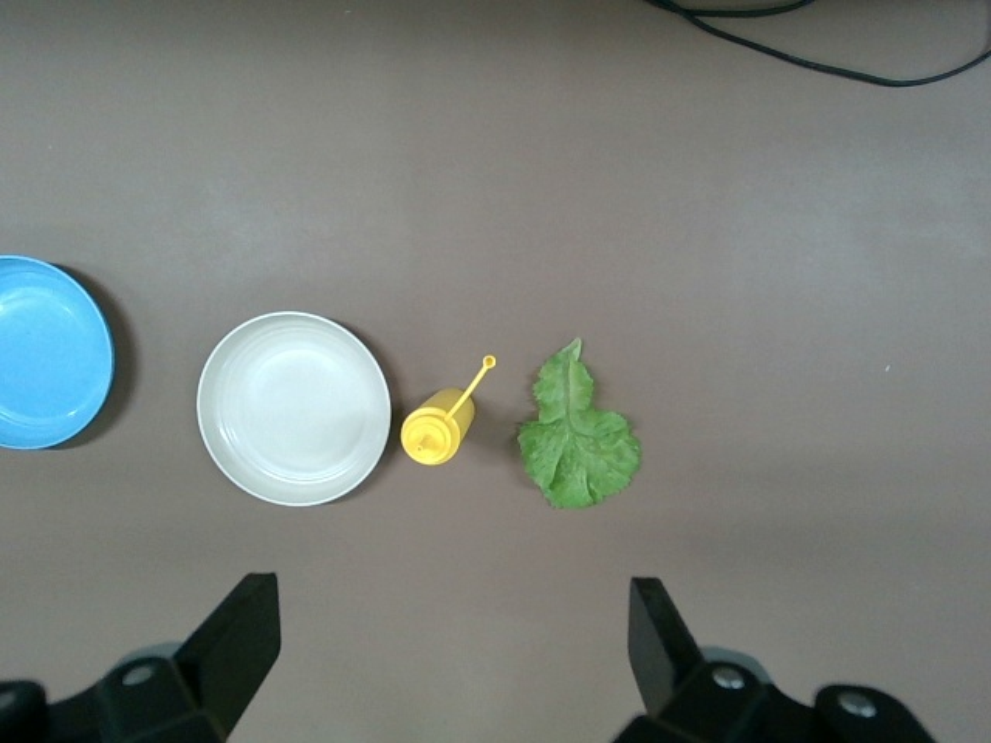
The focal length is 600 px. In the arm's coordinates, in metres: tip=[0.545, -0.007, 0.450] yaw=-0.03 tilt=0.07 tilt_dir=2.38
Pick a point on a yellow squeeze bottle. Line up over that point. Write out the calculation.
Yellow squeeze bottle: pixel (435, 429)
Where the gripper would land: (507, 400)
Offset right in the image ≈ -0.051 m
Offset up in the image ≈ -0.005 m
Image right, in the arm's axes = (cos(yaw), sin(yaw)) = (cos(-0.03), sin(-0.03)) = (1.000, -0.030)
Image up, in the arm's axes = (-sin(yaw), cos(yaw)) = (0.030, 1.000)
Move = offset right × image right + offset up × image up = -0.051 × (1.000, -0.030) + (-0.005) × (0.030, 1.000) = (-0.051, -0.003) m
New position = tip + move = (0.545, -0.007) + (-0.051, -0.003) = (0.494, -0.010) m
Distance to move = √((-0.051)² + (-0.003)²) = 0.051 m
Already lined up (within 0.02 m)? 0.051 ≥ 0.02, so no
